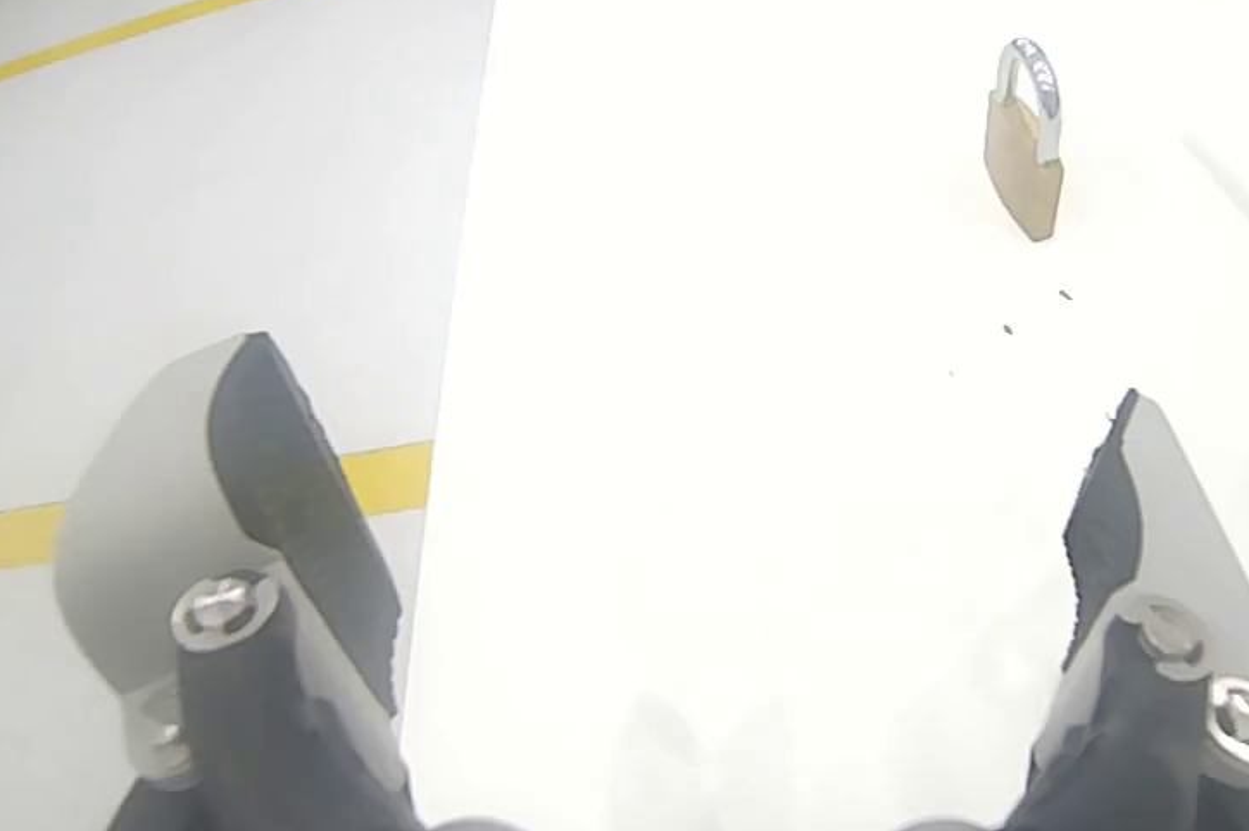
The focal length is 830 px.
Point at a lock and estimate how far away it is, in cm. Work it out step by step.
Location: (1025, 147)
Edge pixels: (1020, 37), (1025, 235)
Size in pixels = √((1025 − 1020)² + (235 − 37)²) = 198 px
Physical size ≈ 6.7 cm
Distance = focal length × physical size ÷ size in pixels = 830 × 6.7 ÷ 198 = 28.1 cm
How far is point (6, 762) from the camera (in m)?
1.050
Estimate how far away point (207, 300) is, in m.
1.426
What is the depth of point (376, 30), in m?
1.788
